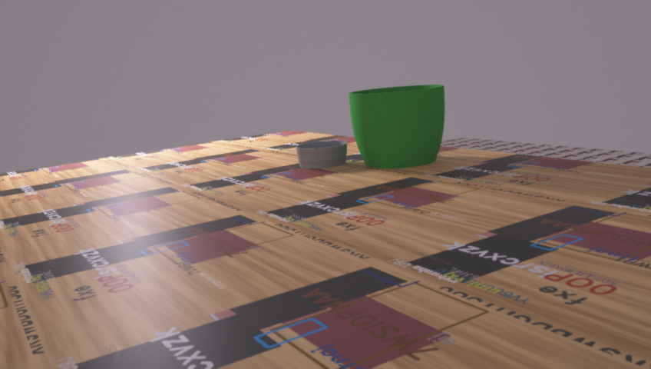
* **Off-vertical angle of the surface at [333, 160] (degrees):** 10
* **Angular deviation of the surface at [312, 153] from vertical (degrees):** 3
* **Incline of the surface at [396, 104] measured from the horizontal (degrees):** 89
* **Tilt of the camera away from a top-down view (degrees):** 79
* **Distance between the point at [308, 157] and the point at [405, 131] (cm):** 12
